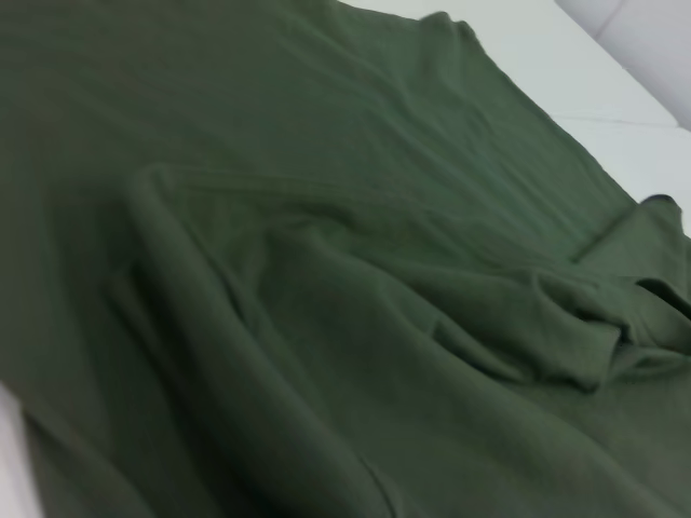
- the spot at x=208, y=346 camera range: 24.4 centimetres
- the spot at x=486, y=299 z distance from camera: 35.5 centimetres
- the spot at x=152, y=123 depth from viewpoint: 32.7 centimetres
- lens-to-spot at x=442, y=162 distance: 44.3 centimetres
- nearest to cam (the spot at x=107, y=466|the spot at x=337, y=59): the spot at x=107, y=466
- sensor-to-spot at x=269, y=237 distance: 31.1 centimetres
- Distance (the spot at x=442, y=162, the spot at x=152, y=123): 19.9 centimetres
